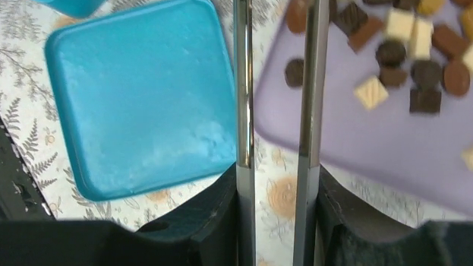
[request] What is the projected distance from the fingertips to the chocolate located at (391,50) along the approach direction? Round it. Reply in plain English.
[reply] The approach-axis offset between the TCP and the chocolate located at (391,50) is 18cm.
[request] quick check: the lilac tray located at (400,148) left or right of the tool tip
Reply in plain English.
[reply] The lilac tray located at (400,148) is positioned to the gripper's right.
[request] Can you confirm the chocolate located at (391,50) lies to the right of the end effector? (Y/N)
[reply] Y
[request] Let me know the depth of the lilac tray located at (400,148). Round it. Reply in plain English.
[reply] The distance from the camera to the lilac tray located at (400,148) is 33cm.
